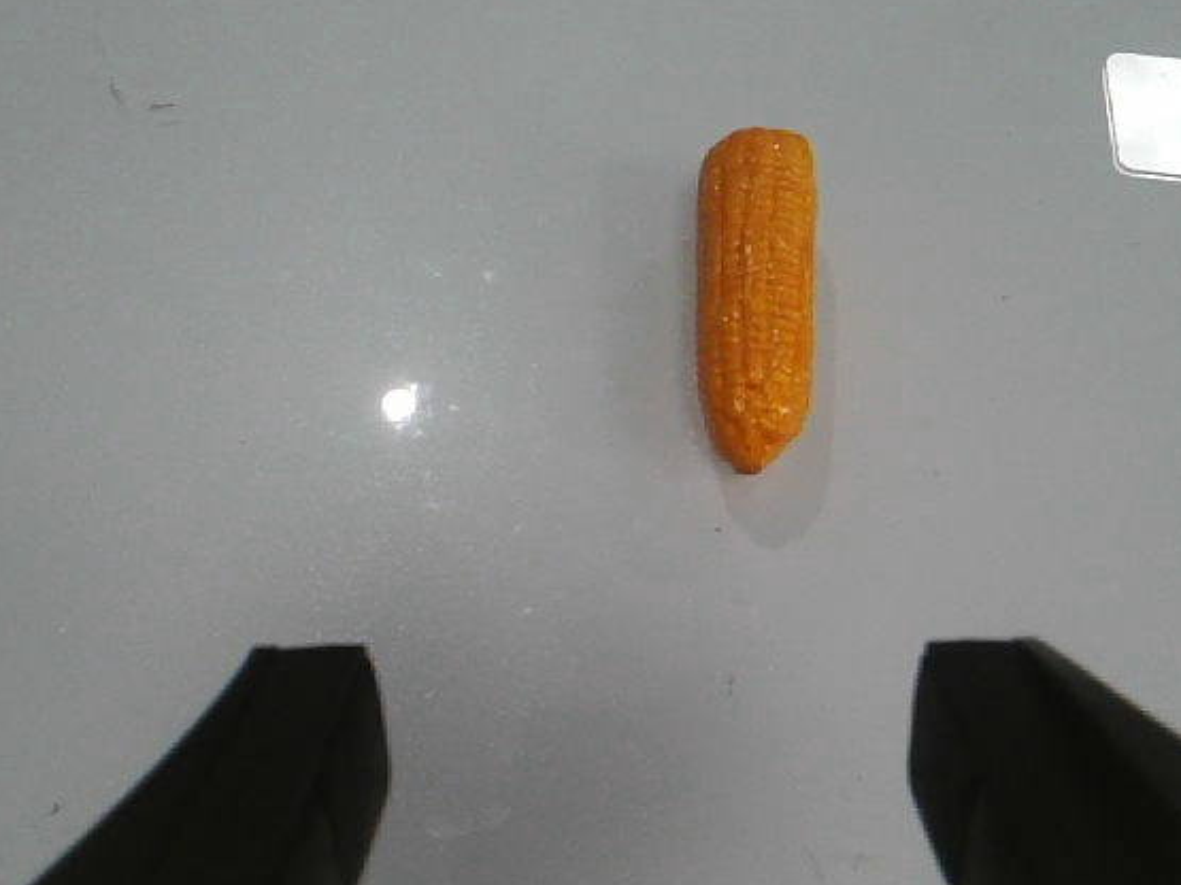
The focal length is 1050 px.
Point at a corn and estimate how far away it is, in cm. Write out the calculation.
Position in the image: (754, 198)
Endpoints: (699, 301), (811, 301)
Span in pixels = 811 − 699 = 112 px
Physical span ≈ 3.8 cm
Depth = focal length × physical span ÷ span in pixels = 1050 × 3.8 ÷ 112 = 35.6 cm
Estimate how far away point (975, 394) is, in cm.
38.0
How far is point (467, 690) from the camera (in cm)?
32.2
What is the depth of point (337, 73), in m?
0.451
